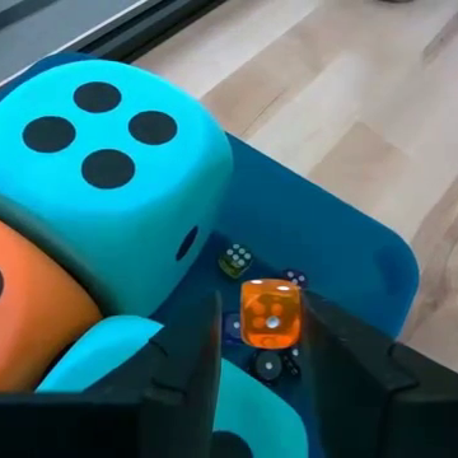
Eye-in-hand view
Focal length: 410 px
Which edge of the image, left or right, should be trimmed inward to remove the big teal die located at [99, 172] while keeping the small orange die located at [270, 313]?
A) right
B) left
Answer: B
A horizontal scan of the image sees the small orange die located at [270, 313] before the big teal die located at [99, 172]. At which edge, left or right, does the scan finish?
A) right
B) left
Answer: B
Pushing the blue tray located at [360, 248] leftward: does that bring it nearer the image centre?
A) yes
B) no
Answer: A
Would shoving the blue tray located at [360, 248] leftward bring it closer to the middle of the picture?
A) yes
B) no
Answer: A
